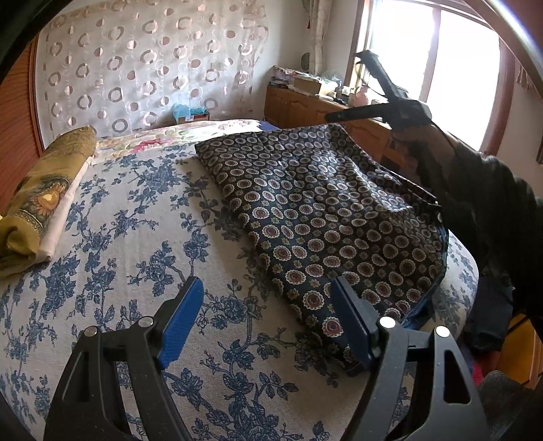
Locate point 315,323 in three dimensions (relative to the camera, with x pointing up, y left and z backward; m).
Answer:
(-0.064, -0.033, -0.128)

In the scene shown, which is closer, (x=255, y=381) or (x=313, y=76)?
(x=255, y=381)

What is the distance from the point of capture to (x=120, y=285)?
0.136 m

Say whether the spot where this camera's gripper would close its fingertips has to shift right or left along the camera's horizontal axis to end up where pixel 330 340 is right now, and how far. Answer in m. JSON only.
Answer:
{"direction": "right", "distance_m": 0.041}

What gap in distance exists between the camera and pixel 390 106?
215 millimetres

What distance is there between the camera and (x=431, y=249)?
176 millimetres

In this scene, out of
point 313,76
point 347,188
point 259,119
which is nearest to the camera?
point 347,188

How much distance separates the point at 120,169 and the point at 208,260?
233 millimetres

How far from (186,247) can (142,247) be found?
0.144 feet

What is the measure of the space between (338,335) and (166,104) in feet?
7.028

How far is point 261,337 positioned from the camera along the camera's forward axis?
13.1 cm

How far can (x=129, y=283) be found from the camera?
13.9 centimetres

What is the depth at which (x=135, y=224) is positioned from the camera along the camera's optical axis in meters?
0.187

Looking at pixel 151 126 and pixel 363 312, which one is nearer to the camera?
pixel 363 312

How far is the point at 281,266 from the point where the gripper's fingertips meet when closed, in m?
0.034

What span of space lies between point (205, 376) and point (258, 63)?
2.416 metres

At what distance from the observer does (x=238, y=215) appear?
205 millimetres

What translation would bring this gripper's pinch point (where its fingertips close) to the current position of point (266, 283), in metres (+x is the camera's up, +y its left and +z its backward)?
(-0.009, 0.000, -0.034)

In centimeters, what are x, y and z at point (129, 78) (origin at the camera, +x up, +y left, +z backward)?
(131.9, 120.2, -117.9)

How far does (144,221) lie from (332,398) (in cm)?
22.8

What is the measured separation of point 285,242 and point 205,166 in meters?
0.174

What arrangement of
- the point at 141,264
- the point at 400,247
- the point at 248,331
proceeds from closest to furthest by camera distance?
the point at 248,331, the point at 141,264, the point at 400,247

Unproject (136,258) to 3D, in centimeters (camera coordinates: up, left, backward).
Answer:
(-2.6, 11.4, -15.8)

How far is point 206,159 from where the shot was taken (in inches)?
10.88

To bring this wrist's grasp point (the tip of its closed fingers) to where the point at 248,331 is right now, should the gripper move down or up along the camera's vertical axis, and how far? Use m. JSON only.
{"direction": "down", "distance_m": 0.036}

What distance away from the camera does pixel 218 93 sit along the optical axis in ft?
5.716

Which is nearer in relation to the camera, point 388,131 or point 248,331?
point 248,331
